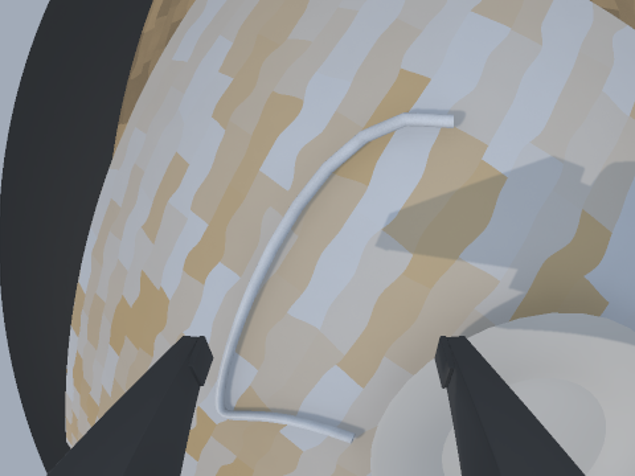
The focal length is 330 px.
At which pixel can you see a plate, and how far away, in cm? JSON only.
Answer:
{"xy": [561, 384], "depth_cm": 11.1}

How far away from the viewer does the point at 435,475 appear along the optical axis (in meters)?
0.13

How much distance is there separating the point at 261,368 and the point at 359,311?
0.227ft

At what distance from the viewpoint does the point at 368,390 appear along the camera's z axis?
0.500 feet

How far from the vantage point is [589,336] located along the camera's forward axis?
0.10 meters

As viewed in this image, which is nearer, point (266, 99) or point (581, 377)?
point (581, 377)

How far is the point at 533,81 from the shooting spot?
0.12m

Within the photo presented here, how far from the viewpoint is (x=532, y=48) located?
11.6 centimetres

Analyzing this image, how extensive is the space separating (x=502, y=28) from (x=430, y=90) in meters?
0.05

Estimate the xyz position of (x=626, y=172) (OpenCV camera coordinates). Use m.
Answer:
(0.138, -0.030, 0.101)

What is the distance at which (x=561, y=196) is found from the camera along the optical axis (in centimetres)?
11.5

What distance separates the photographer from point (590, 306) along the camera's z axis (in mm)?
110

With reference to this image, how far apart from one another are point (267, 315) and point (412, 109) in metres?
0.13

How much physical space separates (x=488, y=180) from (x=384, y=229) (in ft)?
0.17

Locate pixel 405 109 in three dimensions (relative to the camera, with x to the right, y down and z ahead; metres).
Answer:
(0.040, -0.060, 0.143)

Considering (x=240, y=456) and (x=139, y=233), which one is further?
(x=139, y=233)

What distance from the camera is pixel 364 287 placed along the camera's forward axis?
153 millimetres

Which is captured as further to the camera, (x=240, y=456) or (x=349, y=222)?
(x=240, y=456)
